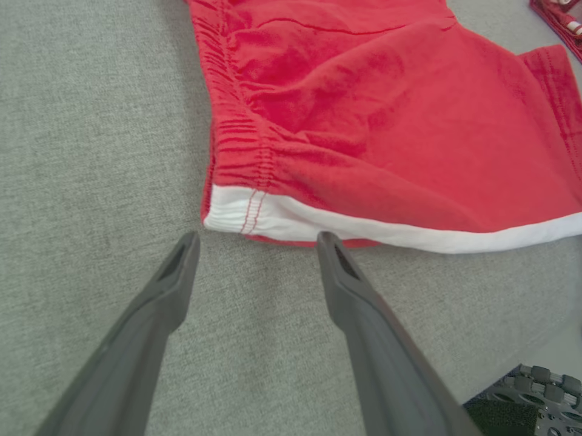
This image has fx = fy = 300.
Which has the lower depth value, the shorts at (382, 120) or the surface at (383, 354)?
The surface at (383, 354)

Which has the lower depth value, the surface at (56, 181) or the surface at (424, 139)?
The surface at (56, 181)

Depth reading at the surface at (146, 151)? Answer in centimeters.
12.5cm

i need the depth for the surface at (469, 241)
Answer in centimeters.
15.9cm

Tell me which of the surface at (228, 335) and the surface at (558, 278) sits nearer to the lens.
The surface at (228, 335)

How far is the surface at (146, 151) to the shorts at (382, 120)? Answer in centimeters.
12.5cm

